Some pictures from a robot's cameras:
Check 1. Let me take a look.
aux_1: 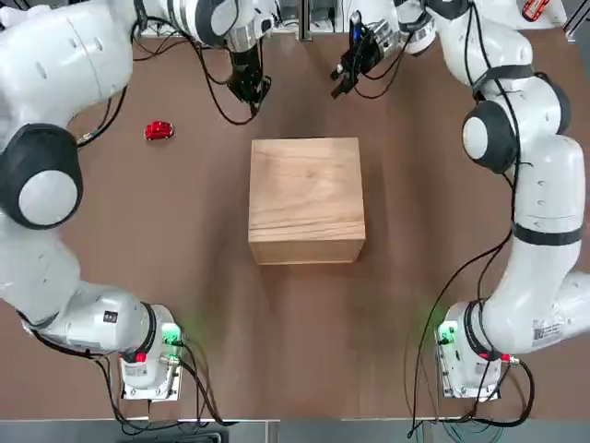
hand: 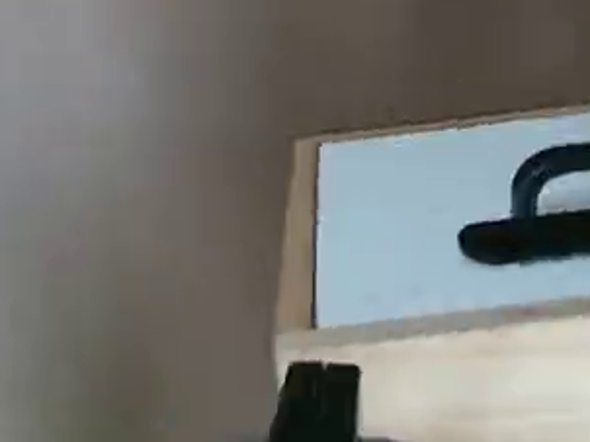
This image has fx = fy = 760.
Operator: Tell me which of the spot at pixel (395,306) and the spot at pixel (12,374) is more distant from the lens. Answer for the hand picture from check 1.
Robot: The spot at pixel (12,374).
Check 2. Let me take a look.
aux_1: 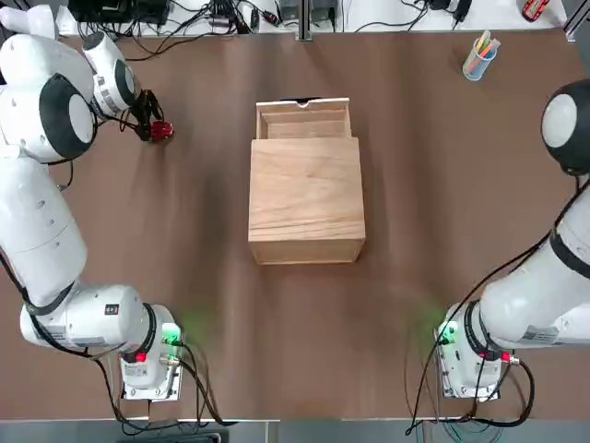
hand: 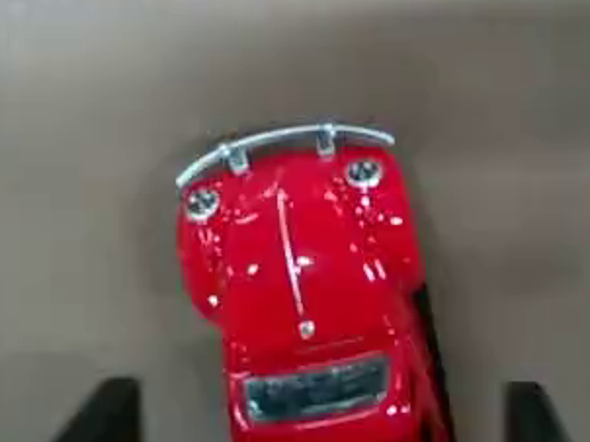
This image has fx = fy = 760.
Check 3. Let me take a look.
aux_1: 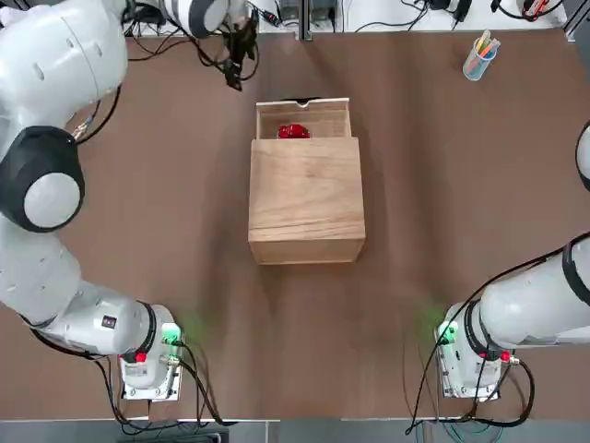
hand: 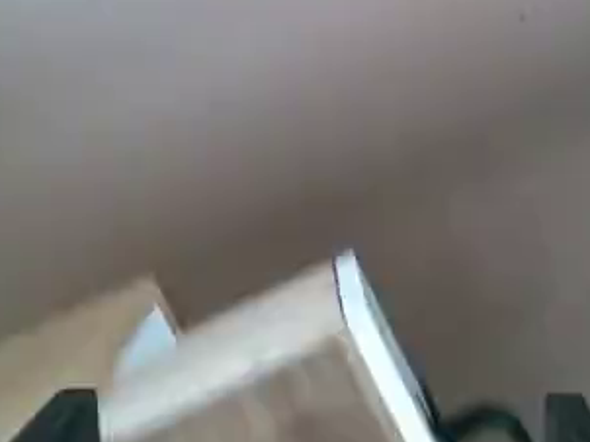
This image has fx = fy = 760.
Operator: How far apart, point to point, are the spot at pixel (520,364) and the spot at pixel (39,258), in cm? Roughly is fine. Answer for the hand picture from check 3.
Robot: 30 cm.
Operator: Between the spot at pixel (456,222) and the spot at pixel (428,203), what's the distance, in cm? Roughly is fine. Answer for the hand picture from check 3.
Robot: 2 cm.
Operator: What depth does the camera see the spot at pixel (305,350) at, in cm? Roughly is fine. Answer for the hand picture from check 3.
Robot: 31 cm.
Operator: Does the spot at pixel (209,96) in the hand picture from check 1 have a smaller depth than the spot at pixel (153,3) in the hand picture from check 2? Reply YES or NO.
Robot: NO.
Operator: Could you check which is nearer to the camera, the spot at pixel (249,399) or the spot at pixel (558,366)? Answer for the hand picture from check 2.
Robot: The spot at pixel (249,399).
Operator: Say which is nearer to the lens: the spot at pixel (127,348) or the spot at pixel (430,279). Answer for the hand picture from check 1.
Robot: The spot at pixel (430,279).
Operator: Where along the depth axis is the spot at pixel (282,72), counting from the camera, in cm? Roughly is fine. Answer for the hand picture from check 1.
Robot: 41 cm.
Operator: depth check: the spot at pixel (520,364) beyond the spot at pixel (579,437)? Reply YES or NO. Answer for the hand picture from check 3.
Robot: YES.
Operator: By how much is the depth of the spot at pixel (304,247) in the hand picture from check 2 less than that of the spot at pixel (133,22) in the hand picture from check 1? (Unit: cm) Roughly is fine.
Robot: 26 cm.
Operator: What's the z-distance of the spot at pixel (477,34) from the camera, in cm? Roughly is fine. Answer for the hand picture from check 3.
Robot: 43 cm.
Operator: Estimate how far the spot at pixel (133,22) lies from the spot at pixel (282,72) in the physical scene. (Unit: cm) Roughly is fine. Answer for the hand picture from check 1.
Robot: 8 cm.
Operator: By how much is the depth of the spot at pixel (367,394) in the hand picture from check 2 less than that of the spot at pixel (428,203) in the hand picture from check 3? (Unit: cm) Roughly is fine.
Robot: 32 cm.
